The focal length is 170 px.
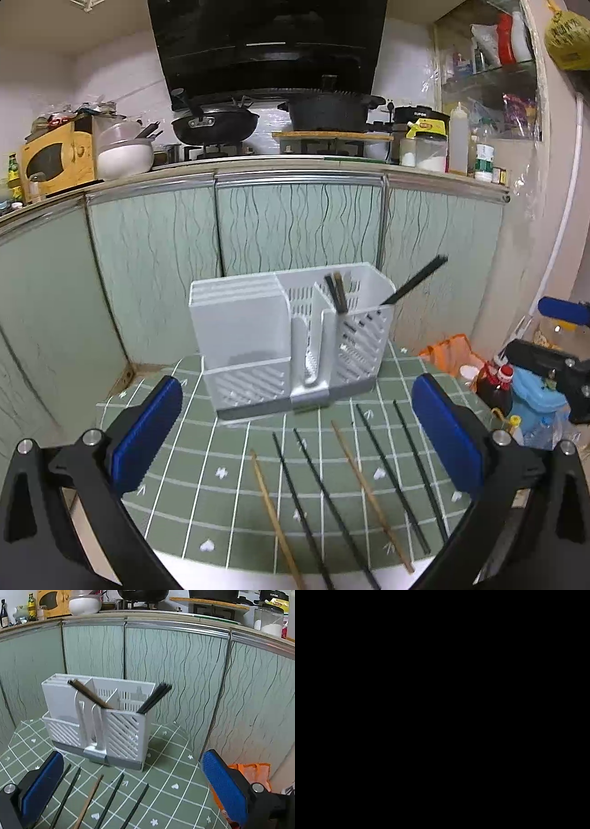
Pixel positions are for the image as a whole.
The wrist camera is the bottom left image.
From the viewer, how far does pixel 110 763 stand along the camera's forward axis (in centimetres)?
41.8

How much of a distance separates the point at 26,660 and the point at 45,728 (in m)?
0.60

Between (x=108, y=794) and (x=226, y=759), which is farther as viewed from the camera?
(x=226, y=759)

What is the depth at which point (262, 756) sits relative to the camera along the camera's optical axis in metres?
0.75

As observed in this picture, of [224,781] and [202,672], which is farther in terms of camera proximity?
[202,672]

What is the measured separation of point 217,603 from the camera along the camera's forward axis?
0.72m

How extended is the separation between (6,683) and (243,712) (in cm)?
124.8

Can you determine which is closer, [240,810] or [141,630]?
[240,810]

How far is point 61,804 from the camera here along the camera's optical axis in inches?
12.19

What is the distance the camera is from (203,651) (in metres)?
0.69

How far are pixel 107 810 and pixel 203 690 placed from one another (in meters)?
0.65

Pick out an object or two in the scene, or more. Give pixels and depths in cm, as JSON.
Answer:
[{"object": "wok", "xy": [143, 591], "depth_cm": 87.7}, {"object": "green mat", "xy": [161, 795], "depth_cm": 37.0}]

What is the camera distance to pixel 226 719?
2.521 feet

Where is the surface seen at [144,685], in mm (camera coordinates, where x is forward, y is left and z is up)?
(390, 6, 55)

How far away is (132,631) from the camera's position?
0.79 metres

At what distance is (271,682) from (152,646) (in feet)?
1.92

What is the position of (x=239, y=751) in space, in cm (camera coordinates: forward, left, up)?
(80.6, -49.3, -22.5)

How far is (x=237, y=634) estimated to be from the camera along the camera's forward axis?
22.91 inches
